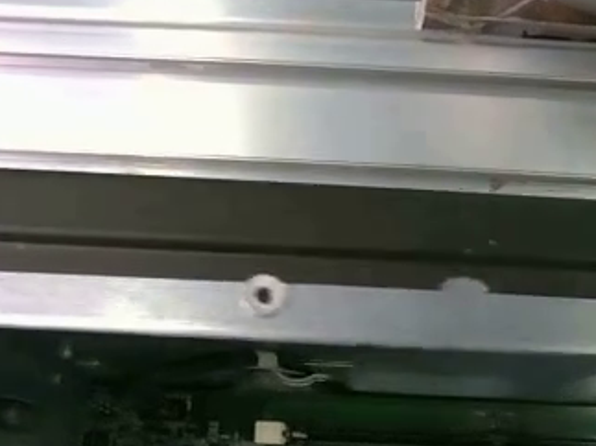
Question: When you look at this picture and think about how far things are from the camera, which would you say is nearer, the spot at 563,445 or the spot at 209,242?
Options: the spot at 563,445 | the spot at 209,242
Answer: the spot at 209,242

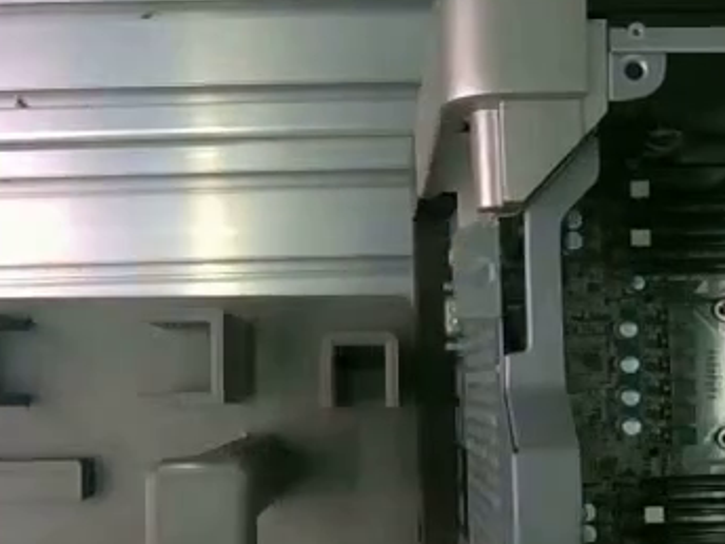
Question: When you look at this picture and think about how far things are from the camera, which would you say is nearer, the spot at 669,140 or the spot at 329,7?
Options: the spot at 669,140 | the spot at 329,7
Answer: the spot at 669,140

